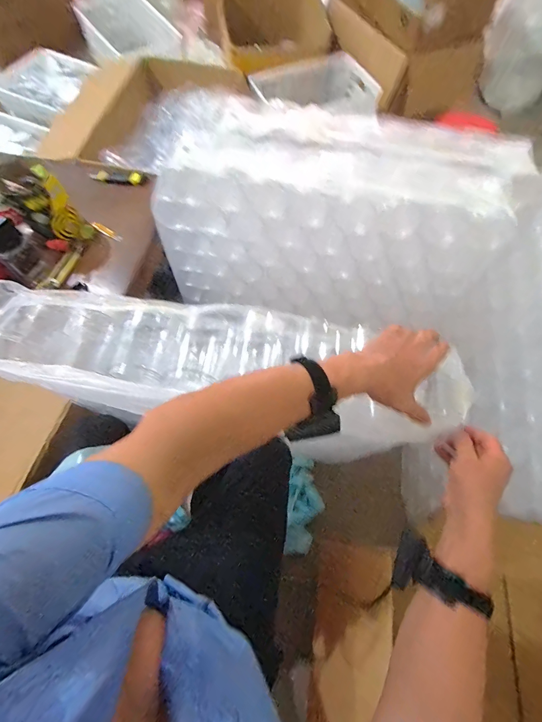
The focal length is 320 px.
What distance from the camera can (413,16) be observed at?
134.5 centimetres

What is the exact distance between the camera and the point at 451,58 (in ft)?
4.990

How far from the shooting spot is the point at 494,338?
71.2 centimetres

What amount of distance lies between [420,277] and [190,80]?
1543 millimetres

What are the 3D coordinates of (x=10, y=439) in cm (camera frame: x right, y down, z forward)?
(-75.6, 22.8, 93.4)

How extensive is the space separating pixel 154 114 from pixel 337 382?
150.4 cm

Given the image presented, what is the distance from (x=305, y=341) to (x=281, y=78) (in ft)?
5.328

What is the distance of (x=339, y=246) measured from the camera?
69.9 cm

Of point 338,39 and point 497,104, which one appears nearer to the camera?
point 338,39

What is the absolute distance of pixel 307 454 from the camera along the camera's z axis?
98.9cm

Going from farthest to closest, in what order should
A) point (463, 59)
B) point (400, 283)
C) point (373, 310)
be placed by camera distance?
point (463, 59) → point (373, 310) → point (400, 283)

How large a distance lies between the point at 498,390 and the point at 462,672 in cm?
51.1

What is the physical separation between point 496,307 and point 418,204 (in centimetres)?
31.6

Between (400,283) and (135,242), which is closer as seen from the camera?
(400,283)

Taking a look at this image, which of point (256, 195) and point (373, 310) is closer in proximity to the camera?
point (256, 195)

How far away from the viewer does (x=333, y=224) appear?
656 mm

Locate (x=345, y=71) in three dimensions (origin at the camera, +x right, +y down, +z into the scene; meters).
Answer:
(0.354, -1.383, 1.538)

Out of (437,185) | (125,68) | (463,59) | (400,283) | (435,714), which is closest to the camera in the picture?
(435,714)

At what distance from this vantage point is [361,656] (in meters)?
0.620

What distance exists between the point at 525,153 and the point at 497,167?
0.108m

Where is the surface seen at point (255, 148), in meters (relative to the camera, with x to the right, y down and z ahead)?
(-0.030, -0.419, 0.634)

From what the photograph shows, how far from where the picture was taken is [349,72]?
1.537 meters

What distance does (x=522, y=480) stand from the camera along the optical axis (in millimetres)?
560
